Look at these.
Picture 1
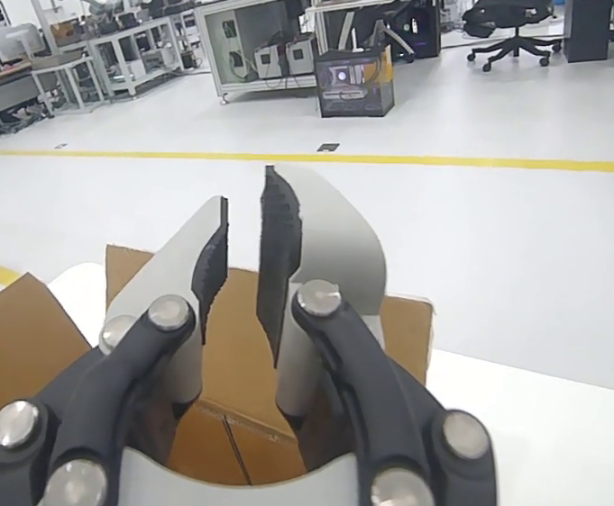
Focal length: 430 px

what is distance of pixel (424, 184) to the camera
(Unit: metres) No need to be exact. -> 2.1 m
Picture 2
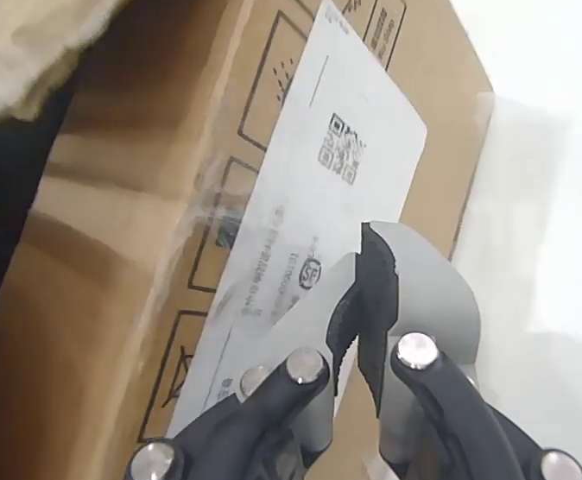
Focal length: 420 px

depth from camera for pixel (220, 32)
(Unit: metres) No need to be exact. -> 0.1 m
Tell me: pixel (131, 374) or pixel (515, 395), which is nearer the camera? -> pixel (131, 374)
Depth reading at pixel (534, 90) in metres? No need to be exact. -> 0.2 m
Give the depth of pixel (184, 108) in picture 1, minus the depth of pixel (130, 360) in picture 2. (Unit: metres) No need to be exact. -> 3.7 m
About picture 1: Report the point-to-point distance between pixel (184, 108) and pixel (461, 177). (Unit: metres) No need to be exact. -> 2.8 m
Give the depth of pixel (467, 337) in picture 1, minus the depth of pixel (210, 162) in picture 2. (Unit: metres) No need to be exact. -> 1.3 m
